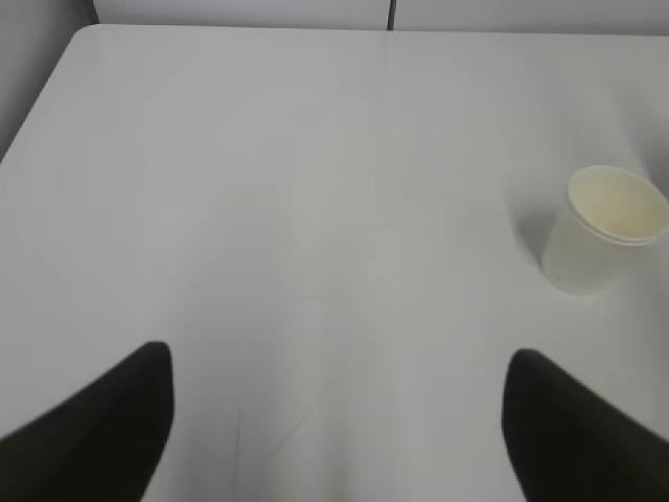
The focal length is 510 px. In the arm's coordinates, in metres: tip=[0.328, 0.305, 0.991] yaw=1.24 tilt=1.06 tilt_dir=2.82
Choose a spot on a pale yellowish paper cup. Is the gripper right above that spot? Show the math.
Pale yellowish paper cup: at (603, 231)
Where the gripper would land: below the picture
Offset right in the picture ≈ 0.176 m
Offset up in the picture ≈ 0.174 m
Picture right, in the arm's axes = (cos(yaw), sin(yaw)) = (cos(1.24), sin(1.24)) = (0.325, 0.946)
Picture up, in the arm's axes = (-sin(yaw), cos(yaw)) = (-0.946, 0.325)
Move = offset right × picture right + offset up × picture up = 0.176 × (0.325, 0.946) + 0.174 × (-0.946, 0.325) = (-0.107, 0.223) m
New position = tip + move = (0.328, 0.305) + (-0.107, 0.223) = (0.221, 0.528) m
Distance to move = √((-0.107)² + 0.223²) = 0.247 m
Lined up (within 0.02 m)? 0.247 ≥ 0.02, so no
